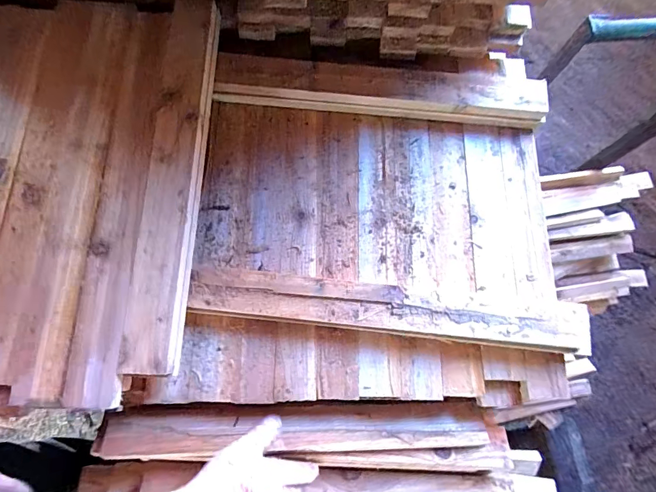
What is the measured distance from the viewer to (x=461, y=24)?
568mm

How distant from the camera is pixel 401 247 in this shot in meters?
0.537

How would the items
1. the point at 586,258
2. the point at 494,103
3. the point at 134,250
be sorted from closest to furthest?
the point at 134,250, the point at 494,103, the point at 586,258

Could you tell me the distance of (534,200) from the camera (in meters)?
0.552

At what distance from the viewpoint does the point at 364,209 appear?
54.8 centimetres

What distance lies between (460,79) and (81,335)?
575 mm

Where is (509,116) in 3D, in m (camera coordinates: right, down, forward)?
(0.259, -0.185, 0.568)

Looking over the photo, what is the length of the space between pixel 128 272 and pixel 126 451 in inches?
8.71

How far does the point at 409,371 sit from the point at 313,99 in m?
0.392

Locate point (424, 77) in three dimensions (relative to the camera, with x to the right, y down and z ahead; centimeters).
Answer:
(13.6, -23.7, 55.9)

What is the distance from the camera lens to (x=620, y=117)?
221.0cm

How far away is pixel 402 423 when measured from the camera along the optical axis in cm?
52.3

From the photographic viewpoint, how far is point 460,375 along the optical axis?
1.608 feet

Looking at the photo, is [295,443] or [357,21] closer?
[295,443]

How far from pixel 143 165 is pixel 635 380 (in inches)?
82.74

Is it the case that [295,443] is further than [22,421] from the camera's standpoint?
No

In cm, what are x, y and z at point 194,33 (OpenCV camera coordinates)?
(-17.5, -27.9, 52.1)

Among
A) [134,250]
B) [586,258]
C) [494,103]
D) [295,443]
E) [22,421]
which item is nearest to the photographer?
[134,250]

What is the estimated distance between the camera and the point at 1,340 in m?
0.420

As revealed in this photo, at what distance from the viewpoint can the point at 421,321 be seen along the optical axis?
47.4 cm

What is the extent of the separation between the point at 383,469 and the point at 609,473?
1.659 metres

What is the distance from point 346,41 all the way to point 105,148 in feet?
1.209

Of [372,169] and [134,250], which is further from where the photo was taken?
[372,169]
